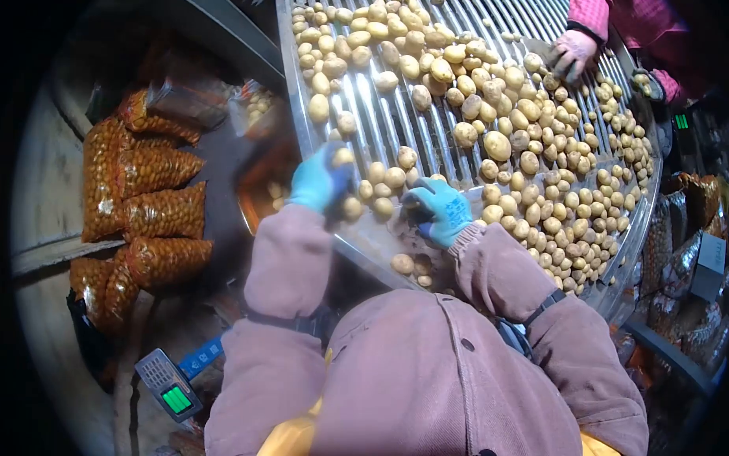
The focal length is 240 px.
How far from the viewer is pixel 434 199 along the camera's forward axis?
0.35m

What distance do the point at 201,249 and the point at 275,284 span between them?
140.7cm

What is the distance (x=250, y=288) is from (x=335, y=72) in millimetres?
417

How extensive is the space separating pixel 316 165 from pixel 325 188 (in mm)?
44

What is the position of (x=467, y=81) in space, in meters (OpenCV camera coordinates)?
(0.191, -0.282, 0.370)

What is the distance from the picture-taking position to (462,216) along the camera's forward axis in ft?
1.15

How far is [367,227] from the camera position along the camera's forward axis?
0.48 meters

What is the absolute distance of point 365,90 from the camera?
0.44 m

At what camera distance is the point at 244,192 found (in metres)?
0.72

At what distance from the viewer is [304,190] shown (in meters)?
0.35

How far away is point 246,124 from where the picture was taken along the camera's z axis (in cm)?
68.1

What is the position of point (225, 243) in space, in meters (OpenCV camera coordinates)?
(-0.968, 0.099, 1.480)

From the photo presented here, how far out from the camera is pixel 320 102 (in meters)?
0.42

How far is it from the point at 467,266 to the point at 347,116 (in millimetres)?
340

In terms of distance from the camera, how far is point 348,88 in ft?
1.47

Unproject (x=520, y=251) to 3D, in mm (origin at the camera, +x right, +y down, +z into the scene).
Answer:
(225, 33, 296)

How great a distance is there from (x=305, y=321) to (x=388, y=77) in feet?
1.47
